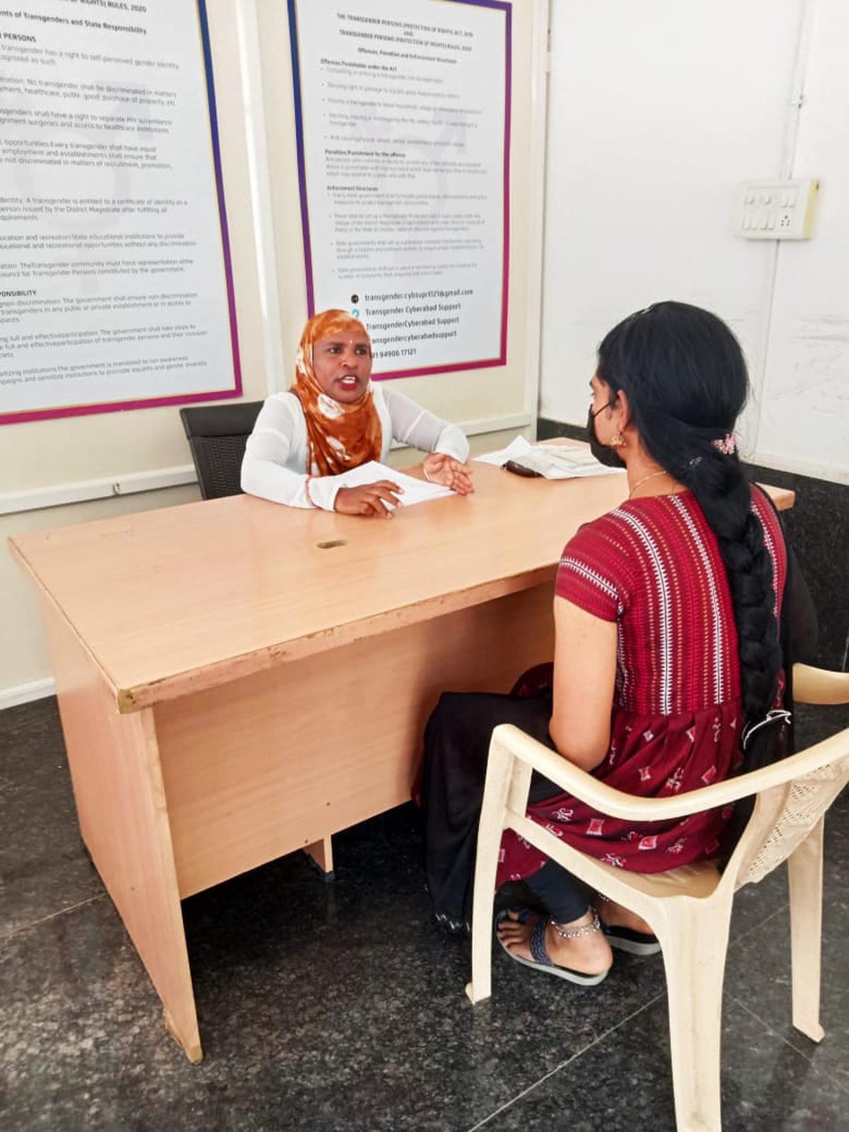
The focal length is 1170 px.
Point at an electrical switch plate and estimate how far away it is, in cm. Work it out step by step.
Location: (777, 209)
Endpoints: (737, 218), (815, 201)
Span in the image = sqrt((815 - 737)**2 + (218 - 201)**2) = 80 px
True span ~ 19.5 cm
Distance from the camera = focal length * true span / span in the image = 1170 * 19.5 / 80 = 285.2 cm
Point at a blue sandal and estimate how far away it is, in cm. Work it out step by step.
Location: (543, 954)
Endpoints: (496, 917), (597, 985)
Span in the image = sqrt((597 - 496)**2 + (985 - 917)**2) = 122 px
True span ~ 21.5 cm
Distance from the camera = focal length * true span / span in the image = 1170 * 21.5 / 122 = 206.2 cm
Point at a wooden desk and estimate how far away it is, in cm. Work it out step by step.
Location: (277, 673)
Endpoints: (79, 804), (787, 492)
Span in the image = sqrt((787 - 79)**2 + (804 - 492)**2) = 774 px
True span ~ 132.1 cm
Distance from the camera = focal length * true span / span in the image = 1170 * 132.1 / 774 = 199.7 cm
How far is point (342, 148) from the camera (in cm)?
318.9
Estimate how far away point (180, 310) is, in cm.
301.3
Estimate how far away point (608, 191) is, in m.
3.42
